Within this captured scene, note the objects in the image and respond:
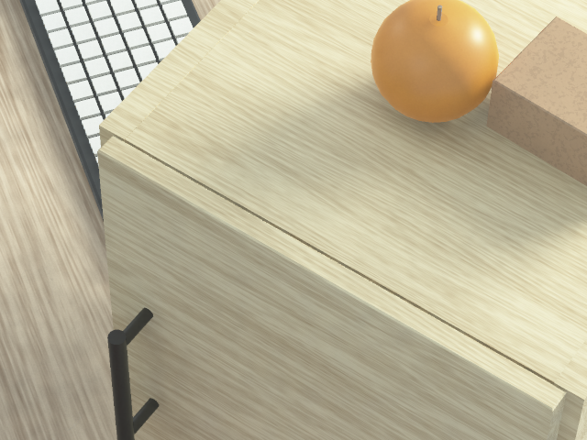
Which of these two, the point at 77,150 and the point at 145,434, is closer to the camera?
the point at 145,434

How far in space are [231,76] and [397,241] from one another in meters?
0.148

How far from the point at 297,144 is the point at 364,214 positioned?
0.061 m

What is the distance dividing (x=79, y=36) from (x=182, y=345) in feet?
1.598

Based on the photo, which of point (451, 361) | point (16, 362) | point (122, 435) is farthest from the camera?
point (16, 362)

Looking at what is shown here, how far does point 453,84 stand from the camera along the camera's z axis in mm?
1177

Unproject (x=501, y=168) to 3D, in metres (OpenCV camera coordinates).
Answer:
(0.115, -0.029, 1.203)

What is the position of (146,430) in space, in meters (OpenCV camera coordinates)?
(-0.096, 0.138, 1.421)

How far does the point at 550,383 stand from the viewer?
1.119 metres

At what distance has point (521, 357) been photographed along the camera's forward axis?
1.127 metres

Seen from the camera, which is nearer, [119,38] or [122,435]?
[122,435]

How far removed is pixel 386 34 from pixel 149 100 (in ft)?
0.465

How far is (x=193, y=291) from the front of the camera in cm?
125.2

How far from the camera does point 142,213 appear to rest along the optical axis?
122.4cm

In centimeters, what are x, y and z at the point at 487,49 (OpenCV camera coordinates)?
(10.6, -9.3, 118.5)

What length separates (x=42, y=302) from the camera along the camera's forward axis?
5.228 ft

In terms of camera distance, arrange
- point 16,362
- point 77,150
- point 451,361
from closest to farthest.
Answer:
1. point 451,361
2. point 16,362
3. point 77,150

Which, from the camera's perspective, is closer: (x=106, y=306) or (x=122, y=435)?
(x=122, y=435)

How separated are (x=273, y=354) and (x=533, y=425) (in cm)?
18.1

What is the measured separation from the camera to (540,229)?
1.178m

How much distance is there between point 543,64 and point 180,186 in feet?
0.691

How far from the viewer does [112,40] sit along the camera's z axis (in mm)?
1726

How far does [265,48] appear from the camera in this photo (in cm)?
125.3
